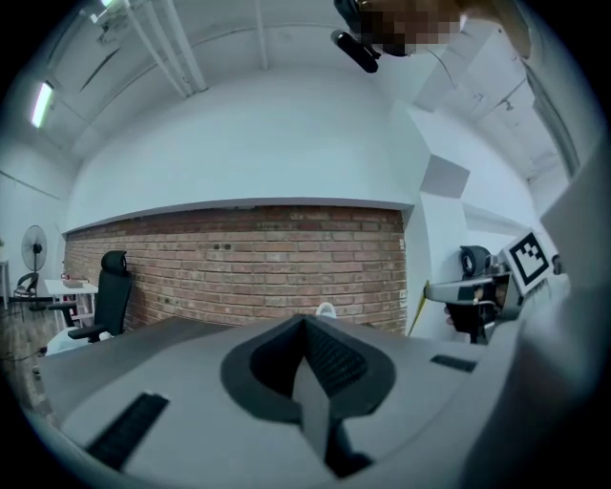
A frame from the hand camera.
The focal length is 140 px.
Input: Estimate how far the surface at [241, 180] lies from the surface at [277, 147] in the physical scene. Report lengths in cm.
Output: That's roughly 27.9 cm.
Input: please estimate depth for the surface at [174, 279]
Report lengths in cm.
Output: About 70.7 cm from the camera.
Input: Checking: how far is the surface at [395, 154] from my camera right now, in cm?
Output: Roughly 75.9 cm from the viewpoint.
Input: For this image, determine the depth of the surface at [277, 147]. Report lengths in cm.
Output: Estimated at 71.8 cm.
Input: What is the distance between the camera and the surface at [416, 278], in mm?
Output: Estimated at 695 mm.
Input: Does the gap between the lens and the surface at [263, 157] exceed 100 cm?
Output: No.
